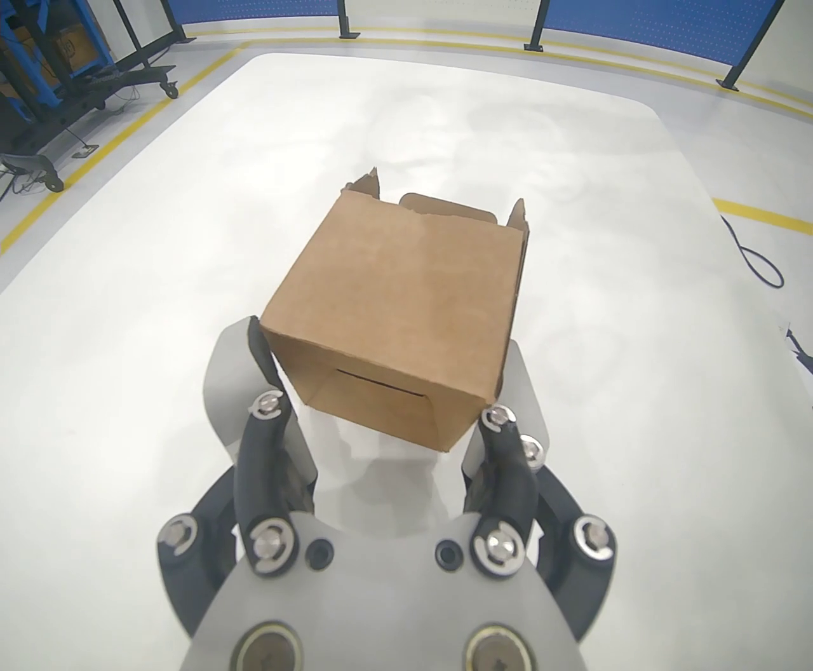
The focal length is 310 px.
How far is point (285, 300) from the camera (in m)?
0.107
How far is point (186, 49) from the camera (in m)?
2.325
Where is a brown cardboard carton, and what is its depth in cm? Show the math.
Position in the image: (388, 322)
Edges: (281, 283), (509, 331)
Apparent span = sqrt((509 - 281)^2 + (331 - 283)^2) = 233 px
Physical span: about 8.2 cm
Depth = focal length * physical span / apparent span = 310 * 8.2 / 233 = 10.9 cm
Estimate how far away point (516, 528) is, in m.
0.065
